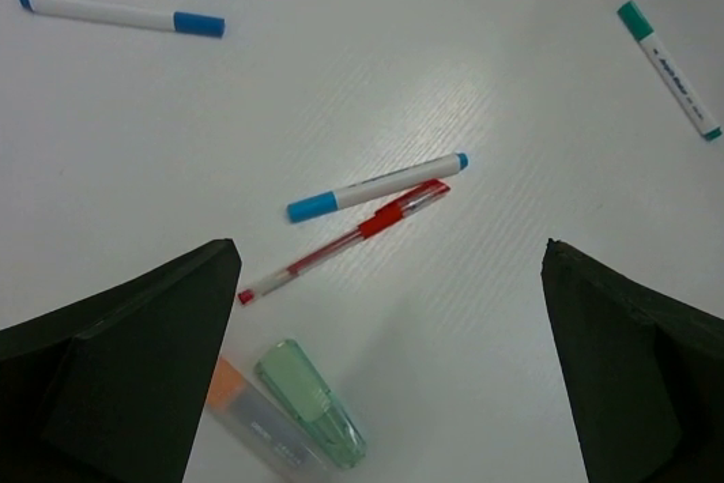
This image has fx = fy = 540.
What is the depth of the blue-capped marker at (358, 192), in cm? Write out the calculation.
Physical size ≈ 12.4 cm
Opposite edges: (287, 214), (467, 159)
Size in pixels = sqrt((467 - 287)^2 + (214 - 159)^2) = 188 px
Distance from the camera = focal length * physical size / size in pixels = 540 * 12.4 / 188 = 35.6 cm
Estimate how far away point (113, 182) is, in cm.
32.6
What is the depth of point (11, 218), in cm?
31.2
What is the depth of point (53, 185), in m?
0.320
